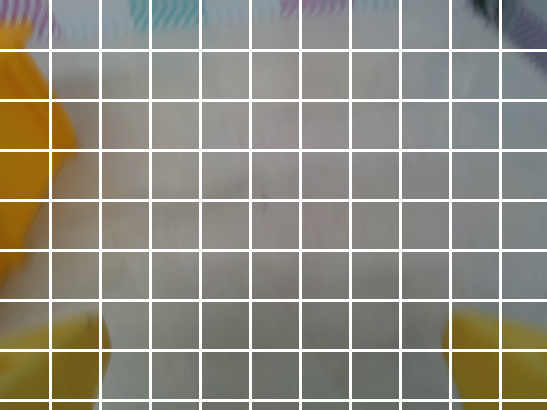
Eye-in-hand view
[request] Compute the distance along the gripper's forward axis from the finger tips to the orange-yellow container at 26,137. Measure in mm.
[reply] 121 millimeters or so.
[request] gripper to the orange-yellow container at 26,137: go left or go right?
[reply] Looks like left.
